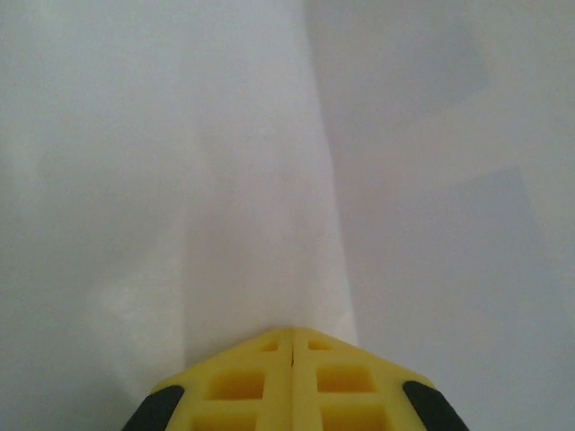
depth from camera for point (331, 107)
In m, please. approximately 0.123 meters
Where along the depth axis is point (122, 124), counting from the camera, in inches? approximately 3.4 inches
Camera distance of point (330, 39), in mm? approximately 129 millimeters
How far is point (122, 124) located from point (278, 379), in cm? approximately 6.8 centimeters
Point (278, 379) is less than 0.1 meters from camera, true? yes
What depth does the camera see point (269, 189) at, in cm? approximately 10.4 centimeters
